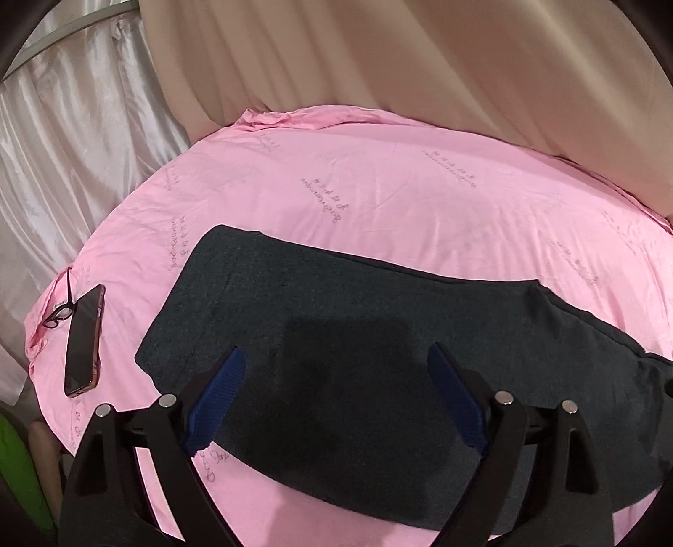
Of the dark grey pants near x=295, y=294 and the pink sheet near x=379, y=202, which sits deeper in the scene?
the pink sheet
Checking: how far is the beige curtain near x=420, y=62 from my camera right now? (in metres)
0.285 metres
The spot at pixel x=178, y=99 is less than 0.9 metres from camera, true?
yes
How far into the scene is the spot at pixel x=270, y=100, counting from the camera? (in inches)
17.7 inches
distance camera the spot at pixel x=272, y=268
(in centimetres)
21.0 centimetres
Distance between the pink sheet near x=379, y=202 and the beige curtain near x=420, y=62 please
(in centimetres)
25.2 centimetres
